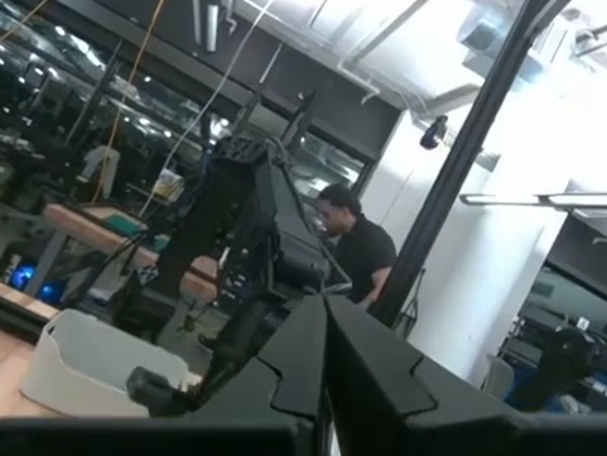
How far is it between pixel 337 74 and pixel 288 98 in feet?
1.982

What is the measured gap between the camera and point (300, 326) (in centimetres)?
8.7

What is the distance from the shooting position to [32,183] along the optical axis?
4.221m

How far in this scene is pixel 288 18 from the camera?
448.2 cm

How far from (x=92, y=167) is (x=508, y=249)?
3.882 metres

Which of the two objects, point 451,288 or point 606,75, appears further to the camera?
point 451,288

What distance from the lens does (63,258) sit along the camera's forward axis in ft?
7.007

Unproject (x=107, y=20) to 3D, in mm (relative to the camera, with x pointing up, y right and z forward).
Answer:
(1927, -1826, 4381)

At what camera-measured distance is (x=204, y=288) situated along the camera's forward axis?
2.049 m

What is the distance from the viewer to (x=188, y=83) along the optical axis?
4.602 m

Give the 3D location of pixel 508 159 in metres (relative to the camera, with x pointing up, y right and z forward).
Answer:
(0.576, 1.726, 4.149)

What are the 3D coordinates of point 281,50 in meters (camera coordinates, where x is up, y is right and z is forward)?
(1.789, -0.233, 4.854)

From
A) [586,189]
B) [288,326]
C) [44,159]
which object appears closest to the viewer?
[288,326]

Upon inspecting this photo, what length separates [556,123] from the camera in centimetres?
363.4

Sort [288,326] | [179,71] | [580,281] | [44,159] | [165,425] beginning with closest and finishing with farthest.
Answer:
[165,425] → [288,326] → [44,159] → [179,71] → [580,281]

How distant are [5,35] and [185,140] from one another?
1.814m

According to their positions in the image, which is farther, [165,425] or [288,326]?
[288,326]

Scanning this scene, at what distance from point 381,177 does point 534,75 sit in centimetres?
214.3

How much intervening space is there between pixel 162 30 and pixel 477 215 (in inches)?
140.51

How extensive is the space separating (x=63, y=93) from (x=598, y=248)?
5.605m

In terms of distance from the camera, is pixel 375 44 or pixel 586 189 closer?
pixel 586 189

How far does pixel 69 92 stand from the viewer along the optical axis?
4.299 m

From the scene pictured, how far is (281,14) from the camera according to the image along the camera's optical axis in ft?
14.664
